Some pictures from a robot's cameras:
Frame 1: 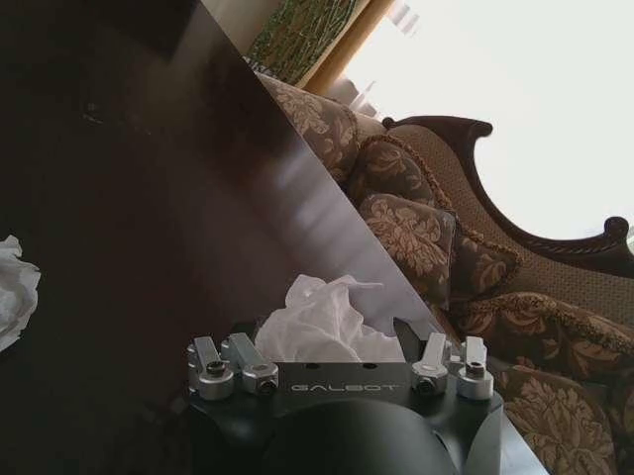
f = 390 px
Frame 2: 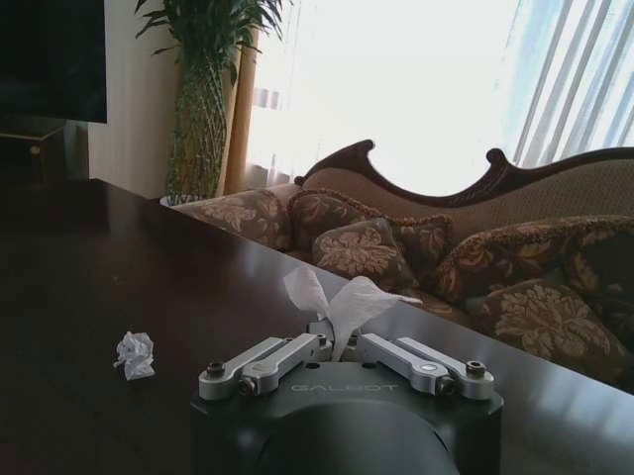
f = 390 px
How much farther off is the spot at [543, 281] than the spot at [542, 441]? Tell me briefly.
I'd say 89 cm.
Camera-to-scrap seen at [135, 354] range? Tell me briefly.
That's 34 cm.
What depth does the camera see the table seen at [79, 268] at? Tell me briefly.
It's roughly 49 cm from the lens.
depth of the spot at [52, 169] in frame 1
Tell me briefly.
Somewhere near 20 cm.
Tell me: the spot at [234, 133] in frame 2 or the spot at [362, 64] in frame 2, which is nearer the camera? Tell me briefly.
The nearer one is the spot at [362, 64] in frame 2.
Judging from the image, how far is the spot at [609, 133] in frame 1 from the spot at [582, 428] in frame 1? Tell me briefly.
About 128 cm.
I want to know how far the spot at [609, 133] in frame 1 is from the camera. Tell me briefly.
About 161 cm.
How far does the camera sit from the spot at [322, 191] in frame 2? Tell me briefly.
The spot at [322, 191] in frame 2 sits about 169 cm away.
